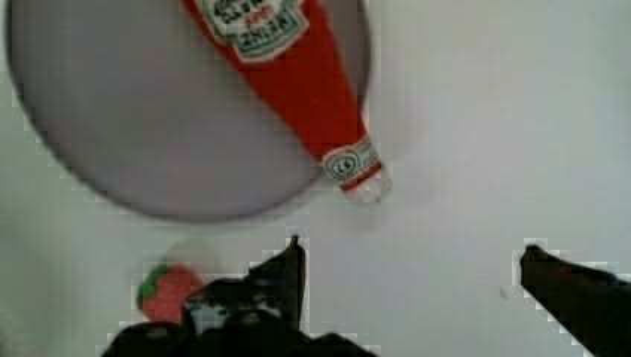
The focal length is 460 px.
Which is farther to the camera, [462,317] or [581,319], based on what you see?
[462,317]

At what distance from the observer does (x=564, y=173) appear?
0.33 meters

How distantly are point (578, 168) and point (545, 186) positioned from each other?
0.03 meters

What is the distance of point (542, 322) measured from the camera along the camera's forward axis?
1.016 ft

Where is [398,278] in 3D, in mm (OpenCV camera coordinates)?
(52, 73, 316)

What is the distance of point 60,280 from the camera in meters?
0.33

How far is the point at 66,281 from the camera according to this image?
0.33 m

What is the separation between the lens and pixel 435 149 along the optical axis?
329 millimetres

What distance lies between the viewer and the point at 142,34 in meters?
0.33

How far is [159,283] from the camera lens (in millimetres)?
315

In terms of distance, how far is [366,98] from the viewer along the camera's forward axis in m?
0.34

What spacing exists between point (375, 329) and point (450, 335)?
0.05 meters

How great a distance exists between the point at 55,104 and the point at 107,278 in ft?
0.42

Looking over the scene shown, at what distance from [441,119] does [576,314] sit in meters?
0.21

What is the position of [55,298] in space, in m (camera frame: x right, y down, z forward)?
(-0.188, 0.088, 0.325)

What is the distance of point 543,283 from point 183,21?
0.29 m

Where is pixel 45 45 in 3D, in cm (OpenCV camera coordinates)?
(-19.7, -9.1, 32.7)

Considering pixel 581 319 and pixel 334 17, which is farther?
pixel 334 17

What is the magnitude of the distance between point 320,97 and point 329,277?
0.12 m

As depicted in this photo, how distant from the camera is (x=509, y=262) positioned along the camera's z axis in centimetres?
31.5

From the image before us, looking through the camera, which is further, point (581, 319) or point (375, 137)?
point (375, 137)
